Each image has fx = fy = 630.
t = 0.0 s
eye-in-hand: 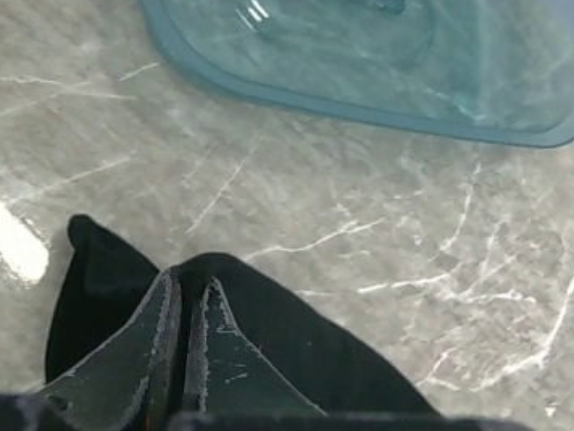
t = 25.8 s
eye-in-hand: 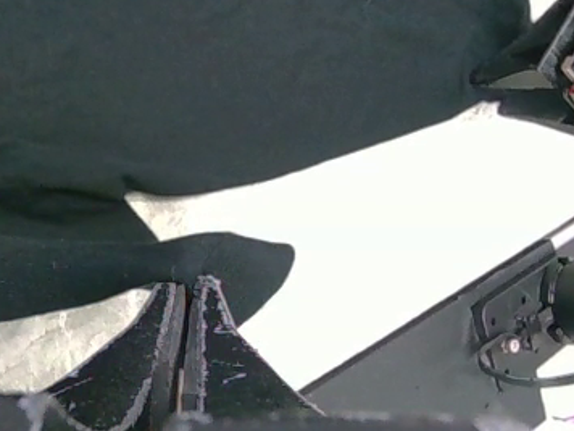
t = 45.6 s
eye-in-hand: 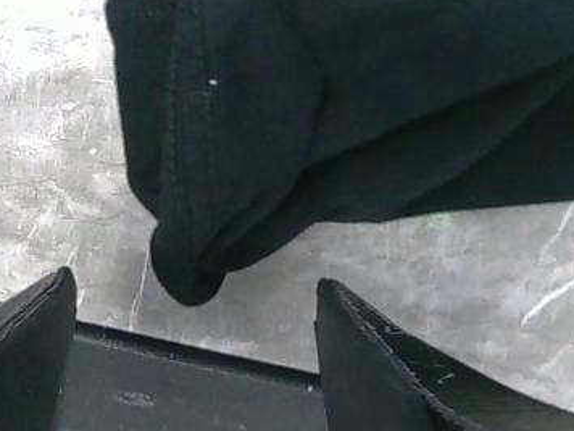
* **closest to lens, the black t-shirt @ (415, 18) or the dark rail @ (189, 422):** the black t-shirt
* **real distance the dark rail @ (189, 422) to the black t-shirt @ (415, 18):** 5.1 inches
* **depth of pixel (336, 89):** 5.9 inches
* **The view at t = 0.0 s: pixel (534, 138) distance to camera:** 18.0 inches
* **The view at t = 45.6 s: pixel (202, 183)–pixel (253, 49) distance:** 1.3 inches
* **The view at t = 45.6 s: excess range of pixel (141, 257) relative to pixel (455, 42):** 1.0 inches
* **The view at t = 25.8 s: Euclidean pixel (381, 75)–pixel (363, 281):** 5.5 inches
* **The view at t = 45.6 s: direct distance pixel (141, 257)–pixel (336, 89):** 2.7 inches
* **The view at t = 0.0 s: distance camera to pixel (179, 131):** 16.1 inches
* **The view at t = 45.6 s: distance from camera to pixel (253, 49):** 5.6 inches
